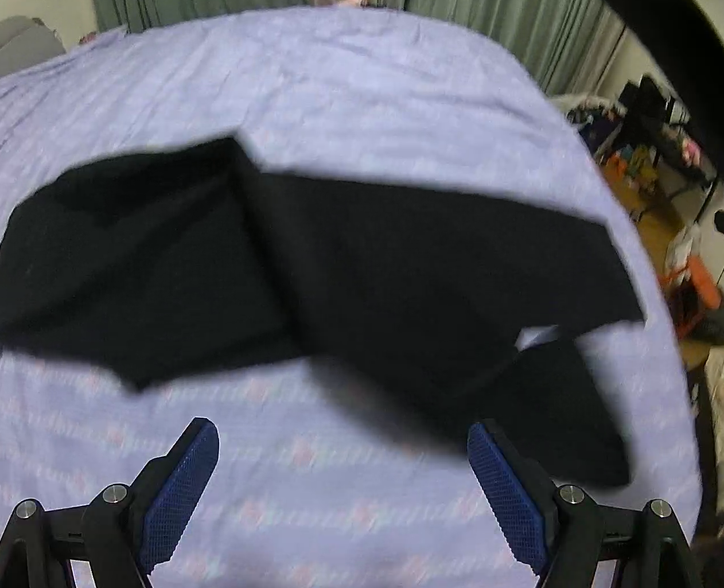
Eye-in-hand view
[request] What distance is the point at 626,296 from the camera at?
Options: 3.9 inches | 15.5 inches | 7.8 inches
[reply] 15.5 inches
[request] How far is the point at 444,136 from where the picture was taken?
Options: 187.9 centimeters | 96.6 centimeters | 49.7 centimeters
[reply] 49.7 centimeters
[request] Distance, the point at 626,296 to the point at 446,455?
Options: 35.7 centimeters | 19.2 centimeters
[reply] 35.7 centimeters
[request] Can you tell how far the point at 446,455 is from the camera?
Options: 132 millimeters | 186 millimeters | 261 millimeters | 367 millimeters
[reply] 261 millimeters
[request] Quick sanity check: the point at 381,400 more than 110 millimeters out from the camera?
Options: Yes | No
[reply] Yes
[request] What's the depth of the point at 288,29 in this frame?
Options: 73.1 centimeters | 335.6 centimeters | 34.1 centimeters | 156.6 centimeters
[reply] 73.1 centimeters
